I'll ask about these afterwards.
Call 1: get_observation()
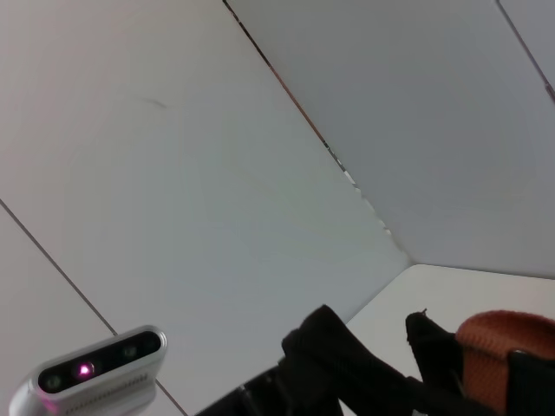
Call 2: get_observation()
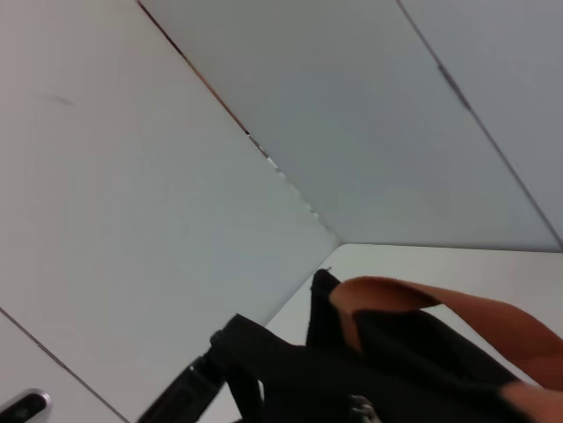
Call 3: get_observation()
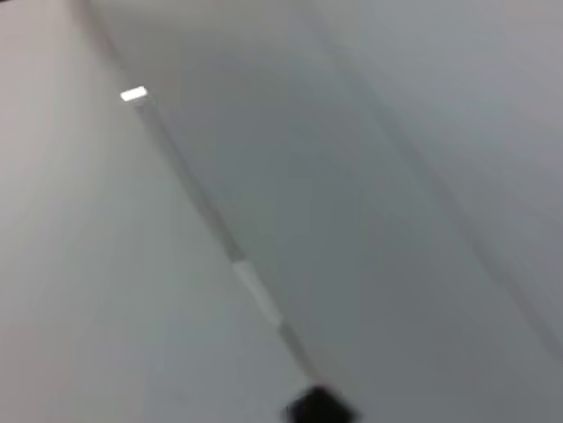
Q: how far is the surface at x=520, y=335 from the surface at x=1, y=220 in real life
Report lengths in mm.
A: 642
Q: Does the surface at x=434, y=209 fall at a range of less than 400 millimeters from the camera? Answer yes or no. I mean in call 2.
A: no
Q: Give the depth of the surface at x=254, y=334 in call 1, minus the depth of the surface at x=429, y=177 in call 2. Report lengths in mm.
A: 214
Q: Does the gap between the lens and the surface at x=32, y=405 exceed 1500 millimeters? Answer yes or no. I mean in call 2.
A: no
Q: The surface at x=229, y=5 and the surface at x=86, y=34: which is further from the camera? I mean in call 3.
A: surface at x=86, y=34
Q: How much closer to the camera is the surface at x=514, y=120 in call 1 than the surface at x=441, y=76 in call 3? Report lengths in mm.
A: 83
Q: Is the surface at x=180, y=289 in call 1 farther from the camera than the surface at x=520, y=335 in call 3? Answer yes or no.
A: yes
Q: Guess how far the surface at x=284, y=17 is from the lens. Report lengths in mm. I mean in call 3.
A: 673
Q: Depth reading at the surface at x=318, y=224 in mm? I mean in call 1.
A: 779
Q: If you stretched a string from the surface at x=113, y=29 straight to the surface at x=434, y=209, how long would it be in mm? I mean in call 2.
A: 470
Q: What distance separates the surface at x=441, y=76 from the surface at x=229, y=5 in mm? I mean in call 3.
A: 301
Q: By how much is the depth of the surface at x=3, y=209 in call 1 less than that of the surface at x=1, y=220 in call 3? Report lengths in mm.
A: 214
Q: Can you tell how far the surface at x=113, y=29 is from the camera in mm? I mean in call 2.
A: 702
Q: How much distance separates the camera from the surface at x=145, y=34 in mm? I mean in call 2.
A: 719
